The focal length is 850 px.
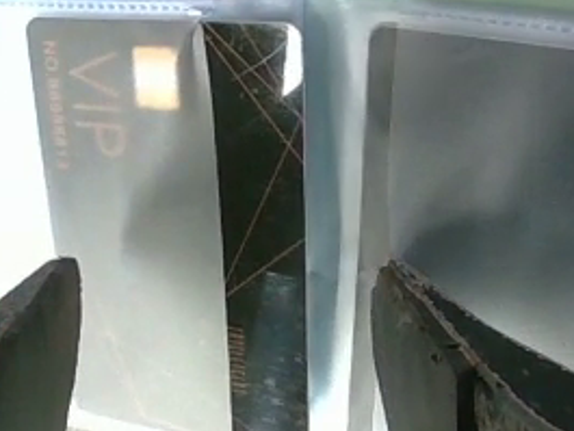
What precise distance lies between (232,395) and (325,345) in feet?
0.080

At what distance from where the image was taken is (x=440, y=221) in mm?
148

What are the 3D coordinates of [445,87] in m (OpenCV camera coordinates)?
(0.026, -0.021, 0.140)

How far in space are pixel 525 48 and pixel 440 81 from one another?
0.046 ft

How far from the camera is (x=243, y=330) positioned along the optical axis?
0.551 ft

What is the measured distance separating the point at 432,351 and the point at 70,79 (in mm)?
90

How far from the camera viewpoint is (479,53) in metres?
0.136

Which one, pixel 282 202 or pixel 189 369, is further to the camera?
pixel 189 369

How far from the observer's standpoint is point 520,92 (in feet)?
0.443

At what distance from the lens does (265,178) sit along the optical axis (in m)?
0.153

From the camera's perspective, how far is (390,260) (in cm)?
15.4

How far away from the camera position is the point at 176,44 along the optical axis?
14.9 centimetres

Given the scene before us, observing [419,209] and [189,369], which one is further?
[189,369]

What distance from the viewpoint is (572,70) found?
0.131m

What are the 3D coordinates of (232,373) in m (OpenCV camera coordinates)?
(-0.011, 0.032, 0.173)

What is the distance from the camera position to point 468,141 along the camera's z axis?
0.141 m

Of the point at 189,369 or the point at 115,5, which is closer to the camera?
the point at 115,5

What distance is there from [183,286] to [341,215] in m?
0.037

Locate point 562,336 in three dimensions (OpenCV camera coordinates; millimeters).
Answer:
(46, 20, 146)

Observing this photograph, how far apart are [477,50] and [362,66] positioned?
0.019 m
